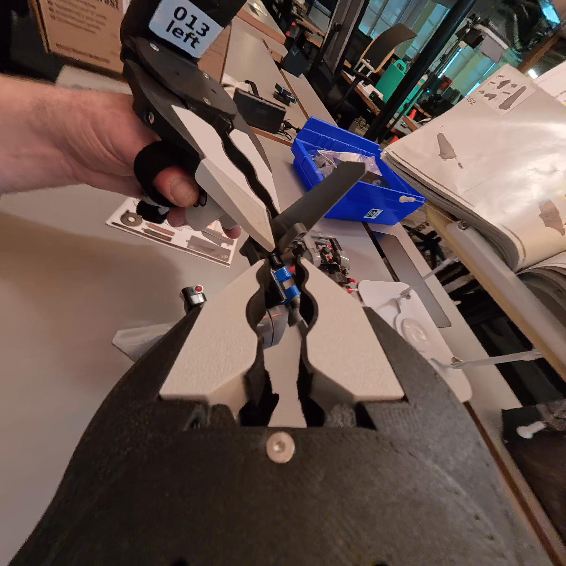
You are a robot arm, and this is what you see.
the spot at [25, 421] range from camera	16.9cm
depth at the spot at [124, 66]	13.9cm
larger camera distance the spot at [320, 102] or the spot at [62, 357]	the spot at [320, 102]
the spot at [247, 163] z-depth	17.0cm
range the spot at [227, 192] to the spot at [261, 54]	128.2cm
